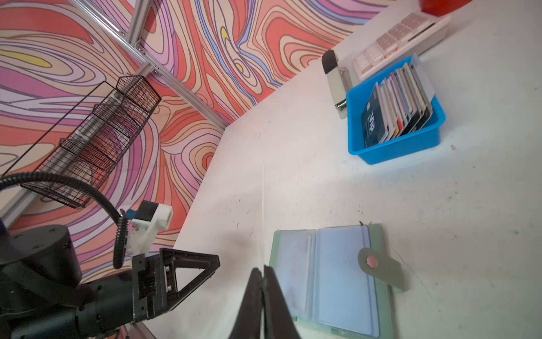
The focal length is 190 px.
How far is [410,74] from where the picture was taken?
23.6 centimetres

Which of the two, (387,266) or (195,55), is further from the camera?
(195,55)

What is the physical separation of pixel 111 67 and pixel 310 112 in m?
0.71

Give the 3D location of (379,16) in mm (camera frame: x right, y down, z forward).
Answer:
(278, -329, 437)

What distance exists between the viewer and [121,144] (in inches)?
24.04

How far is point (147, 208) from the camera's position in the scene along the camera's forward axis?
0.29 meters

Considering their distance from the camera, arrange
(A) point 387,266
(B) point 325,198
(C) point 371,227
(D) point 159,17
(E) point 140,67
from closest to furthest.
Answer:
(A) point 387,266, (C) point 371,227, (B) point 325,198, (D) point 159,17, (E) point 140,67

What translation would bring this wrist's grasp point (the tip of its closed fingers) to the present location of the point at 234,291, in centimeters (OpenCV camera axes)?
(-4.2, 14.5, 22.9)

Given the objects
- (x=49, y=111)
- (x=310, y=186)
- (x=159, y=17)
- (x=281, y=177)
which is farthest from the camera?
(x=159, y=17)

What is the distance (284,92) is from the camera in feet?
1.99

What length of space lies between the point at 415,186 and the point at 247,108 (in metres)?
0.71

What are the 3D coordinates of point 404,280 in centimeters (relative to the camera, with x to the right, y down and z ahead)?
(13.5, 9.7, 17.6)

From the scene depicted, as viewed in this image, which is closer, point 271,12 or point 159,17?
point 271,12

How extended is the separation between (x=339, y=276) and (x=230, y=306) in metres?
0.20

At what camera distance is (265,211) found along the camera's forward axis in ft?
1.22

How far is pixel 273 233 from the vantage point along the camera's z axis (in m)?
0.33

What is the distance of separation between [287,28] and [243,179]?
437 millimetres

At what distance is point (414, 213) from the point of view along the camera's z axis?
0.644 feet

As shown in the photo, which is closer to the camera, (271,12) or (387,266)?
(387,266)

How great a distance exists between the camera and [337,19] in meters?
0.51

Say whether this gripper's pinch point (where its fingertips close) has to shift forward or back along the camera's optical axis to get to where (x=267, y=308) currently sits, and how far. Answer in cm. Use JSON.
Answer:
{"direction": "back", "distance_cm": 2.7}

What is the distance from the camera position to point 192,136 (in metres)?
0.82

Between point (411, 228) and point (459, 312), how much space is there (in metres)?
0.07

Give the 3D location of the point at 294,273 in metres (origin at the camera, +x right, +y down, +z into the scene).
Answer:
(0.046, 0.130, 0.252)

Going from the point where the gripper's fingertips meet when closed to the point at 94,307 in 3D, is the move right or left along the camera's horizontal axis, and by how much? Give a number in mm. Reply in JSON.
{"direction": "left", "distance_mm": 181}

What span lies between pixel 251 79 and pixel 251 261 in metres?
0.60

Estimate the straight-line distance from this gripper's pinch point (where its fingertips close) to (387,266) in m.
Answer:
0.14
